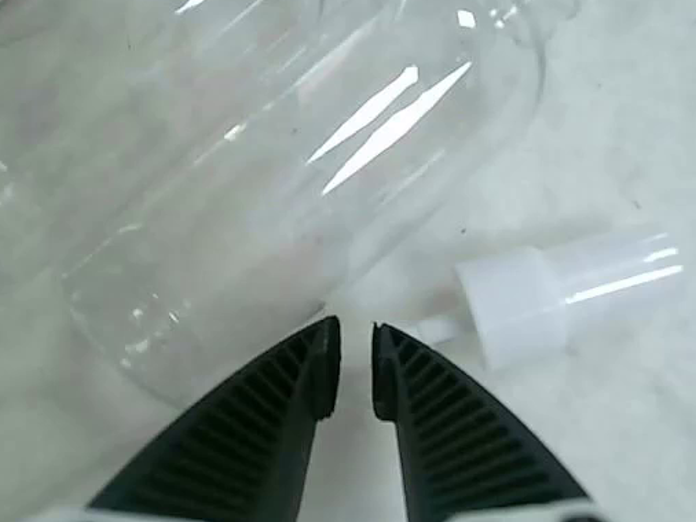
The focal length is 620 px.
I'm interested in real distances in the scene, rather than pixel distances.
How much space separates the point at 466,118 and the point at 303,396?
72mm

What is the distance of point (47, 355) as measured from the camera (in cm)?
13.7

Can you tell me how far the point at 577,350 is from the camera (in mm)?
135

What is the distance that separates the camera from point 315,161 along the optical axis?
14.0 centimetres

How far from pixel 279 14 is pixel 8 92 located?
66 millimetres

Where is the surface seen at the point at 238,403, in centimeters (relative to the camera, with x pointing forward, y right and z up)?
(10.5, -1.8, -2.4)

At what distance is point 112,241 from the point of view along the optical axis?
0.474ft

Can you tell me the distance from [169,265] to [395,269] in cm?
5.1

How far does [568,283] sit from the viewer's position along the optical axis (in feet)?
0.419

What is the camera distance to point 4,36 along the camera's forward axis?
0.494 feet

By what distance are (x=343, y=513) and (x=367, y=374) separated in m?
0.030

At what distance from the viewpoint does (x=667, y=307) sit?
0.133m

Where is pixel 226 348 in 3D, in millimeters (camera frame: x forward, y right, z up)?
(140, -27, -19)

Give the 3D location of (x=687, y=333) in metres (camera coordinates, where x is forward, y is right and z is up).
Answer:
(0.132, 0.074, -0.016)

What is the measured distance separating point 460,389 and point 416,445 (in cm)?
1.7

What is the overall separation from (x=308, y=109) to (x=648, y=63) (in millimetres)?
76

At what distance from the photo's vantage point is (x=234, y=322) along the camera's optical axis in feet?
0.459

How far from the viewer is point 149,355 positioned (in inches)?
5.53
